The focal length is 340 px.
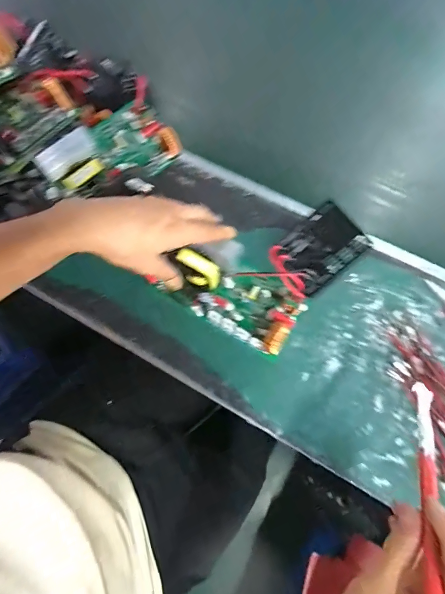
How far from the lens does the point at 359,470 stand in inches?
14.41

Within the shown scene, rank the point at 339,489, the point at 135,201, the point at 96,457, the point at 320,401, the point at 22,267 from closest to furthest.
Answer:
1. the point at 22,267
2. the point at 135,201
3. the point at 320,401
4. the point at 96,457
5. the point at 339,489

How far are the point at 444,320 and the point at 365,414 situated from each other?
154mm

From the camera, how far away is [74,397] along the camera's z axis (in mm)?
536

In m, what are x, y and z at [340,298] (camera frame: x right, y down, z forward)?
(0.150, 0.002, 0.430)

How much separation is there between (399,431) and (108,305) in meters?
0.380

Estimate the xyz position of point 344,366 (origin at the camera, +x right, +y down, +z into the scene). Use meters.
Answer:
(0.145, 0.083, 0.402)

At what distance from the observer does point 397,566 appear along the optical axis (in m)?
0.224

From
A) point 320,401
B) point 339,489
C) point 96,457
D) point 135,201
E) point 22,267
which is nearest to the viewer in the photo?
point 22,267

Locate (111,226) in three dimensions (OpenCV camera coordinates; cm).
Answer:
(-10.1, -6.4, 30.8)

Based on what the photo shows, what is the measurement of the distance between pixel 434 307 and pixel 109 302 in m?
0.411

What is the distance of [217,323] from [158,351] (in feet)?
0.269

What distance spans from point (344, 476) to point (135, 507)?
276 mm

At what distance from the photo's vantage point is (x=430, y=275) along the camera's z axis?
433 mm

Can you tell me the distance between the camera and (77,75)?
0.493 meters

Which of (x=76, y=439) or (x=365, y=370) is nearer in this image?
(x=365, y=370)

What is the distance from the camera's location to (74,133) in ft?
1.384

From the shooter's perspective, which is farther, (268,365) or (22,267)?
(268,365)

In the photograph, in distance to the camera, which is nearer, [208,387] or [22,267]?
[22,267]

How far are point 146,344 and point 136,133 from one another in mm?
297

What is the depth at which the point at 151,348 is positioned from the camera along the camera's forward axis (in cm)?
42.3

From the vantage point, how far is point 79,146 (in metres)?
0.417

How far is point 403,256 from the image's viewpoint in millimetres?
440
